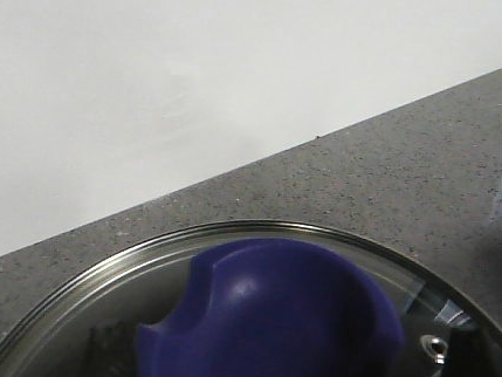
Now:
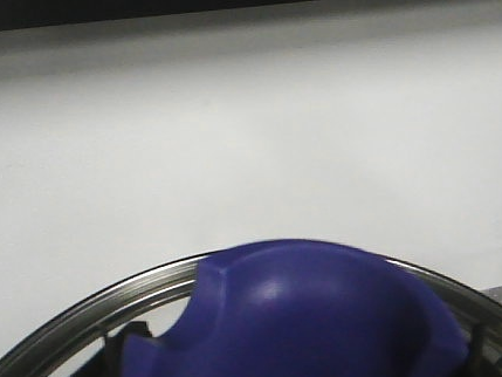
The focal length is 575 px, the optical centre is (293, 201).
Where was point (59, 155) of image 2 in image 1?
out of view
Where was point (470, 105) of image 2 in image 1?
out of view
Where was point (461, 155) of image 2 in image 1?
[72, 14]
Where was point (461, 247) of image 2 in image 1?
[115, 146]
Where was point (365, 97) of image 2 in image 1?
out of view
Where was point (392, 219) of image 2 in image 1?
out of view
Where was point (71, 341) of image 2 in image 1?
moved
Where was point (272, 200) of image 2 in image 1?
out of view
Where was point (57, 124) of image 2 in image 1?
out of view
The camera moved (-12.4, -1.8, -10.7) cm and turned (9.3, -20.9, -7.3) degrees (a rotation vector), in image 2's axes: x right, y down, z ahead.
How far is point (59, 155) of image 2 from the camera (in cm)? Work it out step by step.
Same point in image 1: out of view, so can't triangulate
Estimated depth ≈ 37.9 cm
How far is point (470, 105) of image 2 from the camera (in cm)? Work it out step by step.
Same point in image 1: out of view, so can't triangulate
Estimated depth ≈ 45.3 cm
